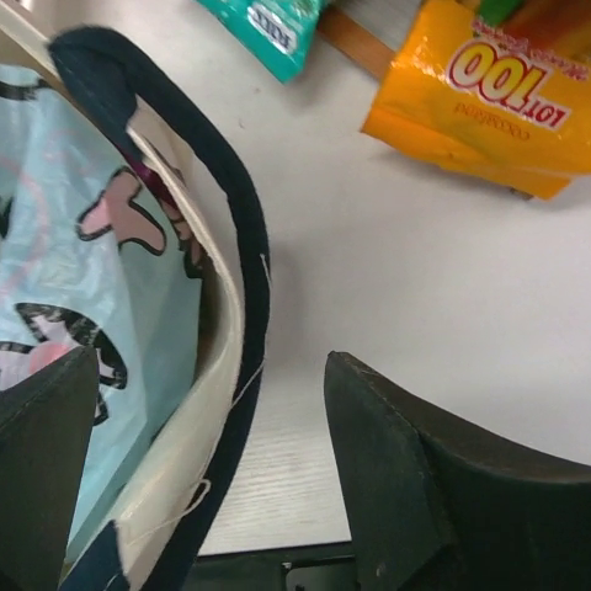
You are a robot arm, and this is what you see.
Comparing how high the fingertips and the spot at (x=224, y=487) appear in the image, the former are higher.
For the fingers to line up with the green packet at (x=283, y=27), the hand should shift 5 centimetres to the right.
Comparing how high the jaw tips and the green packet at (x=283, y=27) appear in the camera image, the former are lower.
